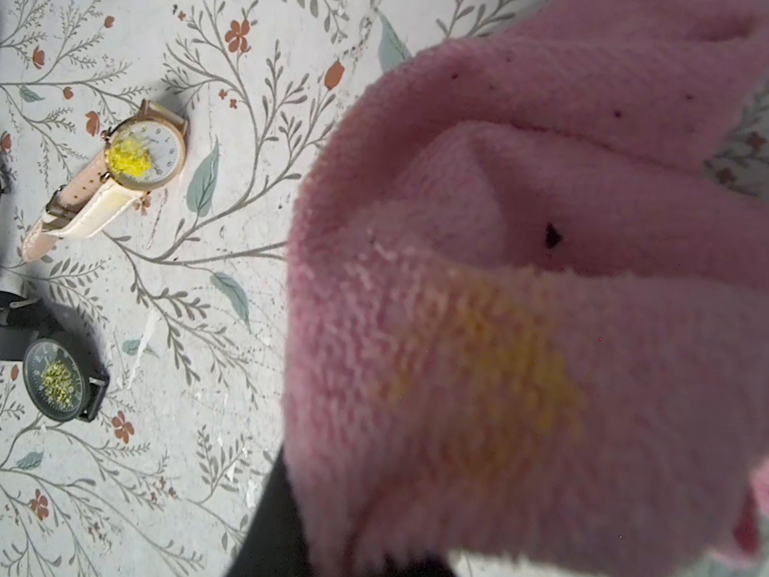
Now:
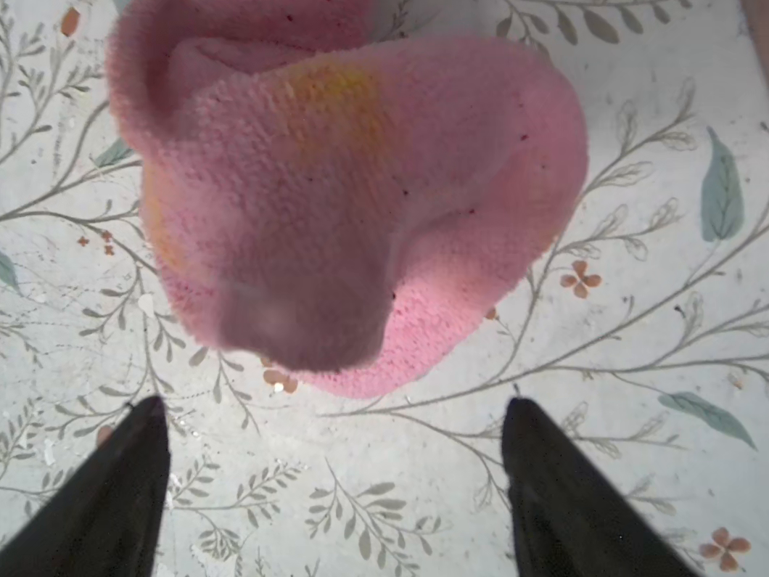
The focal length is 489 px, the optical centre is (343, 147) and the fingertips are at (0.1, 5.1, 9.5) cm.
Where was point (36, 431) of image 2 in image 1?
[243, 469]
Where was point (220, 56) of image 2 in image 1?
[494, 151]
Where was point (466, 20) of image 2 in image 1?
out of view
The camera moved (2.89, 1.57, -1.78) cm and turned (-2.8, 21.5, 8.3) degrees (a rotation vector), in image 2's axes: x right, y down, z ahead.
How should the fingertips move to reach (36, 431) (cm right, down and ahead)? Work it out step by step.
Match in image 1: (243, 469)
Lens distortion: small
With the camera's turn undone = (243, 469) rotated by (2.8, -21.5, -8.3) degrees = (89, 504)
Disparity in y = 504 - 431 = 73 px
Pixels from centre = 504 - 147 = 357 px
Depth = (focal length * move down - pixels from centre * move ahead) / disparity = (489 * 1.57 - 357 * (-1.78)) / 73 = (767.73 - (-635.46)) / 73 = 1403.19 / 73 = 19.2 cm
Right of the camera ≈ -12.0 cm
Down from the camera ≈ 10.4 cm
From the fingertips = (right, down, depth) - fingertips = (-12.0, 10.4, 19.2) - (0.1, 5.1, 9.5) = (-12.1, 5.3, 9.7) cm
Between the fingers? no
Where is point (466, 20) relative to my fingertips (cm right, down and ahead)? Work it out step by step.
Match in image 1: out of view, so can't triangulate
Depth ≈ 16.6 cm
Right of the camera ≈ 4.2 cm
Down from the camera ≈ -4.0 cm
From the fingertips = (right, down, depth) - fingertips = (4.2, -4.0, 16.6) - (0.1, 5.1, 9.5) = (4.1, -9.1, 7.1) cm
Between the fingers? no
